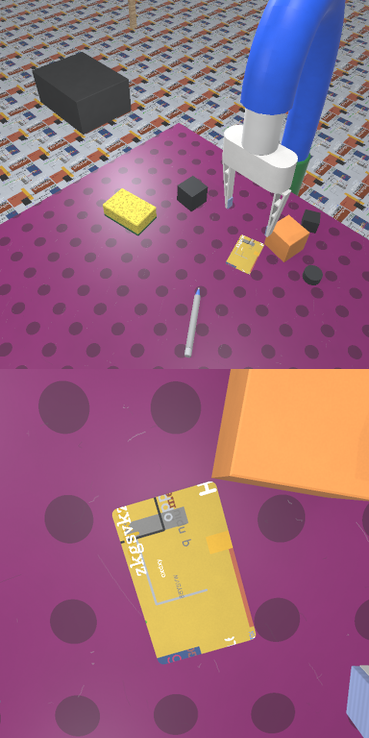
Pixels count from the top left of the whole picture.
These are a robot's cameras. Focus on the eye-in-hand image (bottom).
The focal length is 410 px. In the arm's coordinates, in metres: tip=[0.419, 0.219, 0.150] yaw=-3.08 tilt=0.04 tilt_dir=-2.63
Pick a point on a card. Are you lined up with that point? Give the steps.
Card: at (185, 572)
Where the gripper would land: (168, 584)
Error right in the picture ~ 0.008 m
Error up in the picture ~ 0.007 m
Picture right, in the arm's axes = (cos(yaw), sin(yaw)) = (cos(-3.08), sin(-3.08)) = (-0.998, -0.062)
Picture up, in the arm's axes = (-sin(yaw), cos(yaw)) = (0.062, -0.998)
Move = error right * picture right + error up * picture up = 0.008 * (-0.998, -0.062) + 0.007 * (0.062, -0.998) = (-0.008, -0.007) m
New position = tip + move = (0.419, 0.219) + (-0.008, -0.007) = (0.411, 0.212) m
Length of the move = sqrt((-0.008)**2 + (-0.007)**2) = 0.011 m
Lined up (within 0.02 m)? 0.011 < 0.02, so yes
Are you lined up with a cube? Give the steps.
Cube: at (315, 430)
Where the gripper would land: (168, 584)
Error right in the picture ~ 0.050 m
Error up in the picture ~ 0.072 m
Picture right, in the arm's axes = (cos(yaw), sin(yaw)) = (cos(-3.08), sin(-3.08)) = (-0.998, -0.062)
Picture up, in the arm's axes = (-sin(yaw), cos(yaw)) = (0.062, -0.998)
Move = error right * picture right + error up * picture up = 0.050 * (-0.998, -0.062) + 0.072 * (0.062, -0.998) = (-0.045, -0.075) m
New position = tip + move = (0.419, 0.219) + (-0.045, -0.075) = (0.374, 0.144) m
Length of the move = sqrt((-0.045)**2 + (-0.075)**2) = 0.087 m
Lined up (within 0.02 m)? 0.087 >= 0.02, so no
